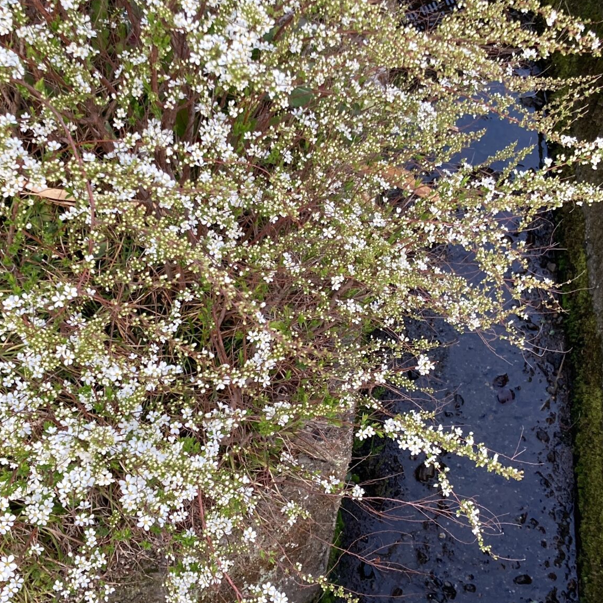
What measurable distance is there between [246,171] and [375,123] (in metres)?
0.90

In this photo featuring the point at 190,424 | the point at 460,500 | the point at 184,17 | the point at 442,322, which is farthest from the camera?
the point at 442,322

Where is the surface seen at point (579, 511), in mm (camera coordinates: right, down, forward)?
(1832, 1388, 4125)

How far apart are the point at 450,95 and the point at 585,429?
2418 millimetres

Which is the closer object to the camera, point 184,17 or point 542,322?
point 184,17

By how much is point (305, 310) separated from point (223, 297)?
40 cm

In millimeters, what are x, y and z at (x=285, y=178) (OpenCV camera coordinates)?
(-63, -470, 2406)

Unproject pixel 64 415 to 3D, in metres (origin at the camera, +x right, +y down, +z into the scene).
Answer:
(-0.88, 0.42, 2.31)

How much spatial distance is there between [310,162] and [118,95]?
2.90ft

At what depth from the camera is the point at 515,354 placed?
4490 mm

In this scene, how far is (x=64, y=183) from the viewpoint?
6.92ft

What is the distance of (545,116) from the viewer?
418cm

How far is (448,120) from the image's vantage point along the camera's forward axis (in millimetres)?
3242

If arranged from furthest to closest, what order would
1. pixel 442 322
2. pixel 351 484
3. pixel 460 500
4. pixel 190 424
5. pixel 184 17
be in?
1. pixel 442 322
2. pixel 351 484
3. pixel 460 500
4. pixel 190 424
5. pixel 184 17

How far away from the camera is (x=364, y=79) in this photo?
9.84ft

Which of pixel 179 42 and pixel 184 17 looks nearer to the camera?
pixel 184 17

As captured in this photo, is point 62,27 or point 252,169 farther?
point 252,169

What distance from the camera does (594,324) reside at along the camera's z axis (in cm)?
439

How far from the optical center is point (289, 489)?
3088mm

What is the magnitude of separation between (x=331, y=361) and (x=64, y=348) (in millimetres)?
1264

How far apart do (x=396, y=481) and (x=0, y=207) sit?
2.92 m

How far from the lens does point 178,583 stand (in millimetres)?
2411

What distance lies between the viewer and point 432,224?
2891mm
